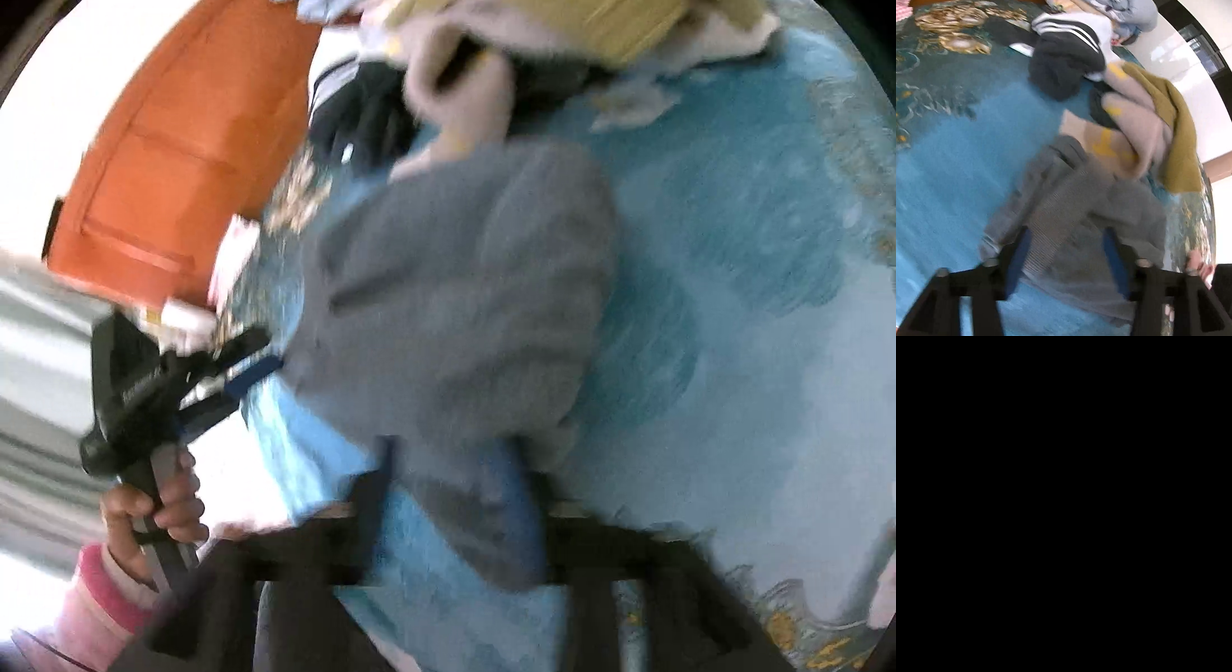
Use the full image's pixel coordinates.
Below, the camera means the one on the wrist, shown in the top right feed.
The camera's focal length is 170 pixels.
**Hey, which is nearer the camera, the point at (1157, 294) or the point at (1095, 57)?**
the point at (1157, 294)

**Can you estimate how far the point at (1187, 86) is from the point at (1157, 294) (centimetres)?**
186.8 cm

**which of the point at (1156, 133) and the point at (1187, 86) does the camera see from farther away**
the point at (1187, 86)

**Report the depth value at the point at (1091, 71). Answer in centimetres.**
29.9 cm

